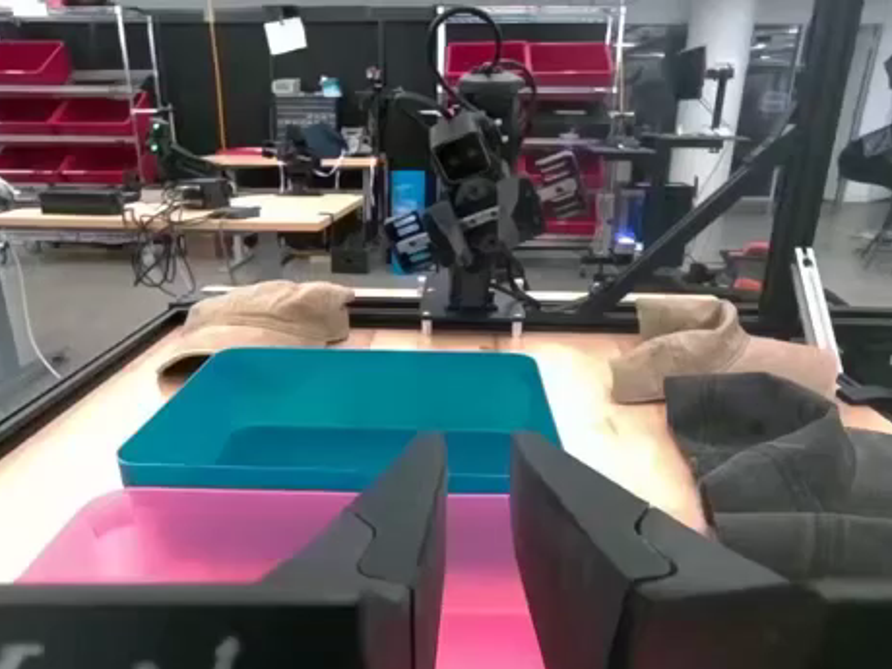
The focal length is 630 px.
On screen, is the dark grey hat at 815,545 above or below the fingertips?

Below

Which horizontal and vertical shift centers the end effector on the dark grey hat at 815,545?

Right by 19.0 cm and down by 14.5 cm

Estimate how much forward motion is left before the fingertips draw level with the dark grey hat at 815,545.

About 17.0 cm

